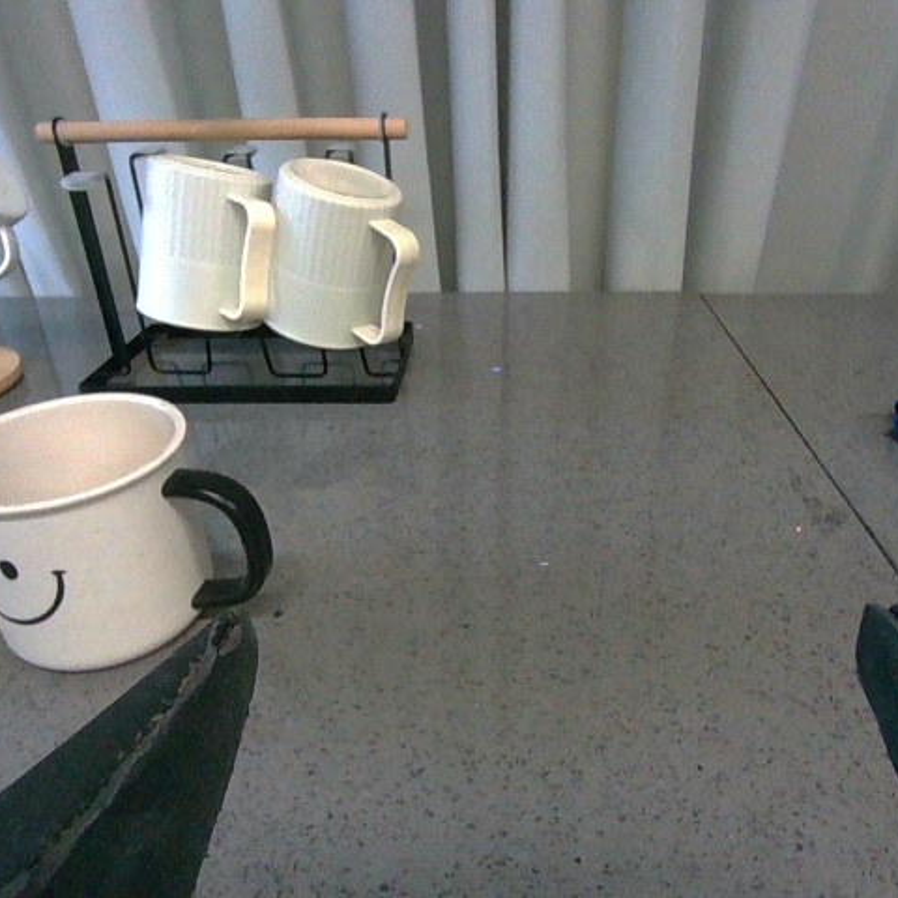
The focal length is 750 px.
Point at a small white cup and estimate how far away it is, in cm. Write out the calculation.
Position in the image: (208, 214)
Opposite edges: (201, 330), (213, 162)
Size in the image = √((213 - 201)² + (330 - 162)²) = 168 px
True size ≈ 10.2 cm
Depth = focal length × true size / size in the image = 750 × 10.2 / 168 = 45.5 cm
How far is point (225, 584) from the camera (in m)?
0.322
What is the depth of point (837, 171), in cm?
68.9
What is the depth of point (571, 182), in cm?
69.9
